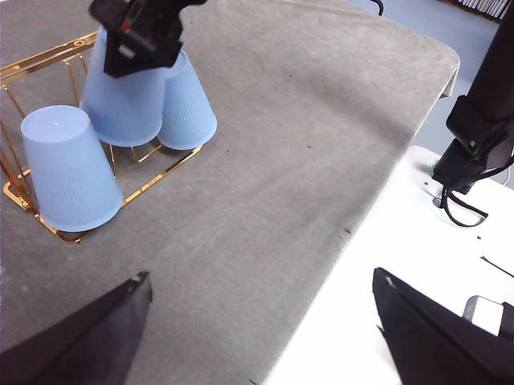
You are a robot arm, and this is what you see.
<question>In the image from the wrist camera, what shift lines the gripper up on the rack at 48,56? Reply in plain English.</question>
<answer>20.6 cm to the left and 7.1 cm up in the end effector's frame.</answer>
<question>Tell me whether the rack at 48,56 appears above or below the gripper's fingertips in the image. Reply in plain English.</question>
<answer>The rack at 48,56 appears above the gripper's fingertips in the image.</answer>
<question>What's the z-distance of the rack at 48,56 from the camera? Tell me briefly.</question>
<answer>Somewhere near 35.0 cm.</answer>
